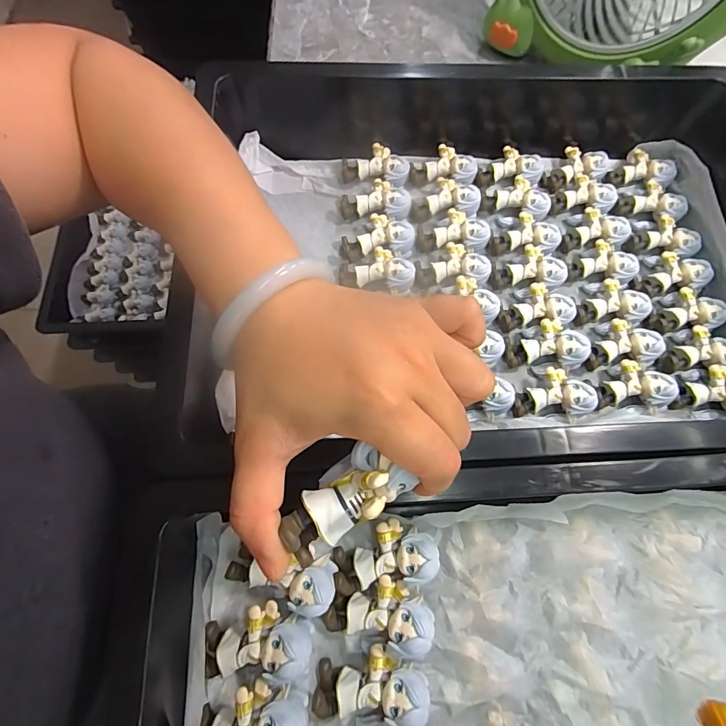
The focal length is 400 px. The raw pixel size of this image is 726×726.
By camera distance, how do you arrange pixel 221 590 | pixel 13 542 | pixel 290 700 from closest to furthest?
pixel 13 542, pixel 290 700, pixel 221 590

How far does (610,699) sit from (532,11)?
0.568m

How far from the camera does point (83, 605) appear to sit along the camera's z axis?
21.0 centimetres

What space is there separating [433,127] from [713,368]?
31.3 cm

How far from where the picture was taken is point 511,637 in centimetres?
25.3

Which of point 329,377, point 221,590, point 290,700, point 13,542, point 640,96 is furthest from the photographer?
point 640,96

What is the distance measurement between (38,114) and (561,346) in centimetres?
34.6

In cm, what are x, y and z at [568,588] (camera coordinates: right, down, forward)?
(13.1, 14.2, 26.2)

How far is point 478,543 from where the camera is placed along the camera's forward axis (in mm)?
266

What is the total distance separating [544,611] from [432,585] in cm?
7.1

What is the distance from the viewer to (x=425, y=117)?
372 millimetres

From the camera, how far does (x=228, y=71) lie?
0.984 ft

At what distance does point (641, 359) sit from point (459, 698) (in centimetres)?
26.6

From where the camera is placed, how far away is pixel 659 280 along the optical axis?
0.336 m

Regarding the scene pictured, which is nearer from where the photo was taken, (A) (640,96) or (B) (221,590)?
(B) (221,590)

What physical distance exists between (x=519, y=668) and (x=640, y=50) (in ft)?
1.695

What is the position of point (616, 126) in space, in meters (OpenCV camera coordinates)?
(0.251, -0.234, 0.384)

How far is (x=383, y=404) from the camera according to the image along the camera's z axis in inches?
5.44

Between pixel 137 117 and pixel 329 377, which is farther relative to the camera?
pixel 137 117

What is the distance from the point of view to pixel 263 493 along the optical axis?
0.484ft

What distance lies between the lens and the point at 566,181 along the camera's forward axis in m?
0.367

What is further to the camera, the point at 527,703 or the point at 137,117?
the point at 527,703

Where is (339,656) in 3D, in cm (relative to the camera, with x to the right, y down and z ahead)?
(-1.4, 17.7, 25.2)
